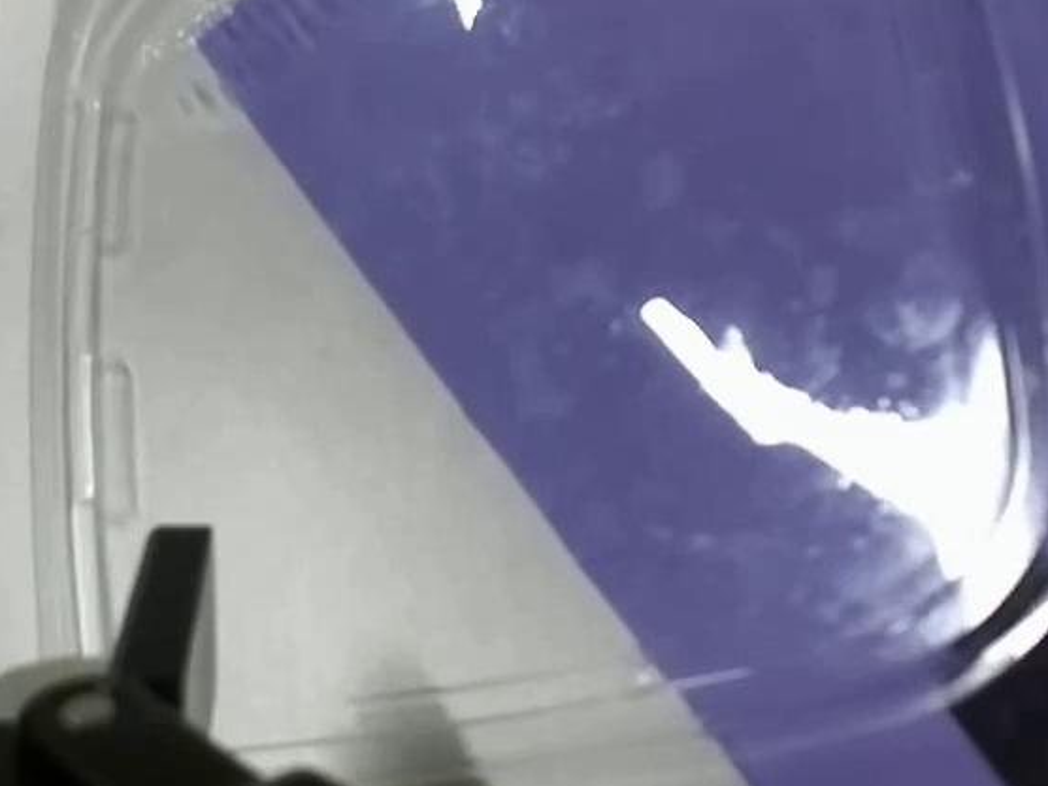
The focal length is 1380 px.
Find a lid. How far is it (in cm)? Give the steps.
Pixel: (547, 311)
Opposite edges: (38, 254), (1045, 254)
Apparent span = 1045 - 38 = 1007 px
Physical span ~ 15.6 cm
Distance from the camera = focal length * physical span / apparent span = 1380 * 15.6 / 1007 = 21.4 cm
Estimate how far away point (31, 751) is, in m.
0.110
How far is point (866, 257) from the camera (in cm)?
19.7
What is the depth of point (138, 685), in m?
0.122
